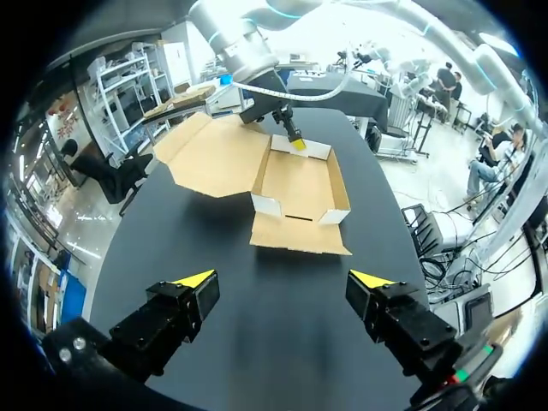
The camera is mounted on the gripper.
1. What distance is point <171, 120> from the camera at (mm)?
2725 mm or so.
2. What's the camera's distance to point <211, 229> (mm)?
It's 328 mm away.
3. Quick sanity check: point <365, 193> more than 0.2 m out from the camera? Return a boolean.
True
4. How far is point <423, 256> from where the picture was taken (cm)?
Roughly 86.2 cm from the viewpoint.
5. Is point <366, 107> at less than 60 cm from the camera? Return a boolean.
False
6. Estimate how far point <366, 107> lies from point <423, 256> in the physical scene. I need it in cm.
About 107.7 cm, straight-line.
